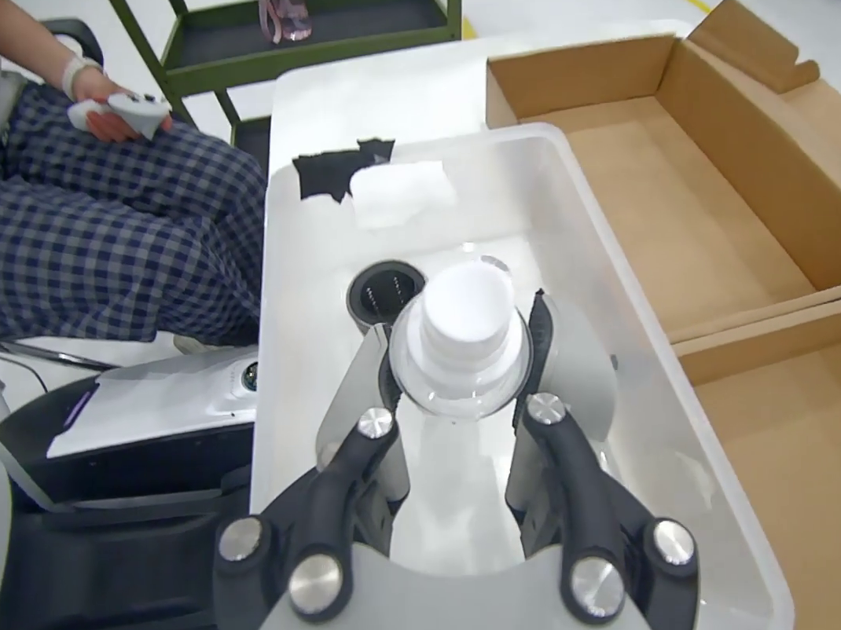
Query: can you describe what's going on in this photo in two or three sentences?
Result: a two-fingered gripper is holding a clear container with a white top over a pale plastic bin, and a dark round object sits in the bin nearby. someone in checkered pants is sitting on the left with a white device in their hand. there are open cardboard boxes on the right and a cart with shelves in the background.
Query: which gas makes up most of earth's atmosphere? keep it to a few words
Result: nitrogen
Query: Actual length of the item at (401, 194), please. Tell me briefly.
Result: It measures roughly 69 mm.
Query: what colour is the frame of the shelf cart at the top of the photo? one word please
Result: green
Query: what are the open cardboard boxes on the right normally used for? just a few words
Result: packing and shipping things
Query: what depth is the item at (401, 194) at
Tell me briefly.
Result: Close to 266 mm.
